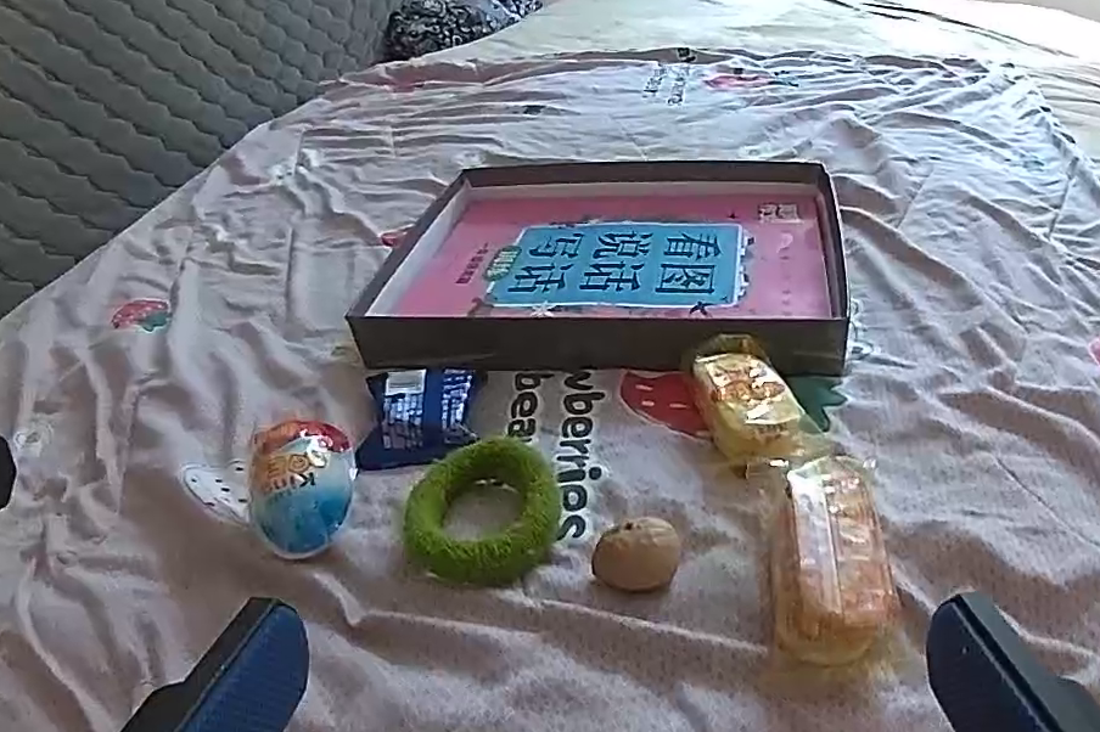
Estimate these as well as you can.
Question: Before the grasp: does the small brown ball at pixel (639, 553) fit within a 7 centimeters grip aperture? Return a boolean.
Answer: True

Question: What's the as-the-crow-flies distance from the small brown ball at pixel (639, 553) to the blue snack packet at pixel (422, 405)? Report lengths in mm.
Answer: That's roughly 166 millimeters.

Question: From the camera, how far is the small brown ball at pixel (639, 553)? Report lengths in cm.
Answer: Maybe 28.2 centimeters.

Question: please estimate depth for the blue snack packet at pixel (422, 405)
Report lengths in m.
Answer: I'd estimate 0.391 meters.

